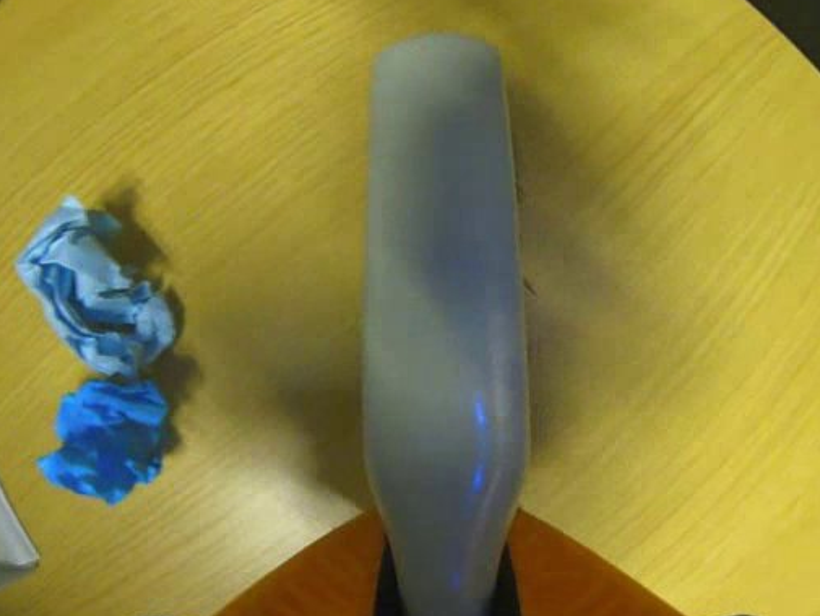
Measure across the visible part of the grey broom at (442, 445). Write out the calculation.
True span ≈ 3.3 cm
Edges: (364, 448), (526, 443)
Apparent span = √((526 - 364)² + (448 - 443)²) = 162 px
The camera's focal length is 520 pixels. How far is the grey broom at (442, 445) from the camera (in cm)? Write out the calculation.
Distance = focal length × true span / apparent span = 520 × 3.3 / 162 = 10.6 cm
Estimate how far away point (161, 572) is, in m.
0.139
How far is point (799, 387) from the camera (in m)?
0.165
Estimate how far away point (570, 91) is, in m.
0.168
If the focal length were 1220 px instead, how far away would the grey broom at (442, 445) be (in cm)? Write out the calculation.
Distance = focal length × true span / apparent span = 1220 × 3.3 / 162 = 24.9 cm
